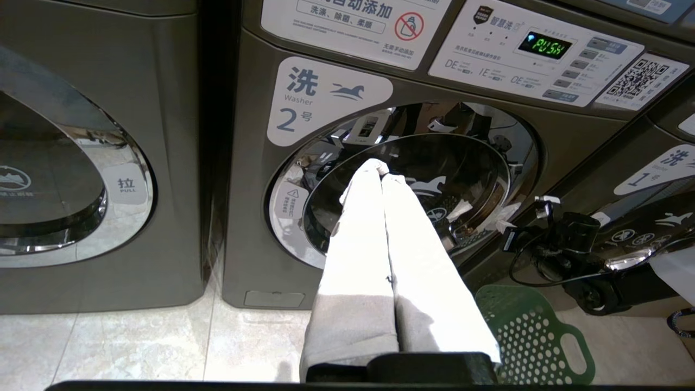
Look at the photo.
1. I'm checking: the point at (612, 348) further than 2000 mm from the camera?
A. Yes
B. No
B.
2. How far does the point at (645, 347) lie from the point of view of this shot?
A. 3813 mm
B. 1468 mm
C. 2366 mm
B.
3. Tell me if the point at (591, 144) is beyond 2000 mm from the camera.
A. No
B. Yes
A.
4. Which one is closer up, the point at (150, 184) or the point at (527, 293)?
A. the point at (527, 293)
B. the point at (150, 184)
B.
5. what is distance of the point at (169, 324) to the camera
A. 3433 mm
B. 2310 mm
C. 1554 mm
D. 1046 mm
D.
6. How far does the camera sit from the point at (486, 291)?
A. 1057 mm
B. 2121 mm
A.
